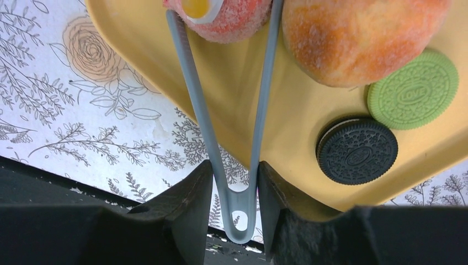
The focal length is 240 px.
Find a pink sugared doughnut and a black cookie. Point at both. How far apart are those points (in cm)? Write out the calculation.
Pink sugared doughnut: pixel (232, 22), depth ≈ 9.9 cm
Black cookie: pixel (357, 150), depth ≈ 14.2 cm
Offset in the image plane ≈ 9.3 cm
Depth offset = 14.2 - 9.9 = 4.3 cm
Straight-line distance = √(offset in the image plane² + depth offset²) = √(9.3² + 4.3²) = 10.2 cm
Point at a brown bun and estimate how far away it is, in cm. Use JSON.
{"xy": [359, 33], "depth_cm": 9.4}
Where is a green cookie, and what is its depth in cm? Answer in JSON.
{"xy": [413, 89], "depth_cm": 12.8}
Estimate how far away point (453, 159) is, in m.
0.142
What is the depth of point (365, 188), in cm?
16.7
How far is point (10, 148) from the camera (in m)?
0.190
